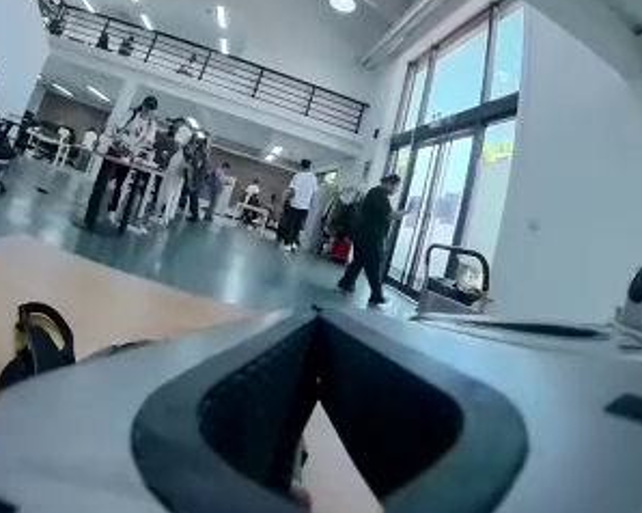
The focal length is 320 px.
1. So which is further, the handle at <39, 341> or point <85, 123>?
point <85, 123>
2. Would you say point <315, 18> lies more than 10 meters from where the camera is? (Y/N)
N
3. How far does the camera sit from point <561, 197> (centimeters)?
247.3 centimeters
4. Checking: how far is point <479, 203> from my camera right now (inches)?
156.7 inches
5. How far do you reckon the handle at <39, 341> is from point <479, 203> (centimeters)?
438.4 centimeters
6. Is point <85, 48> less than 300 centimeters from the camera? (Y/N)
N
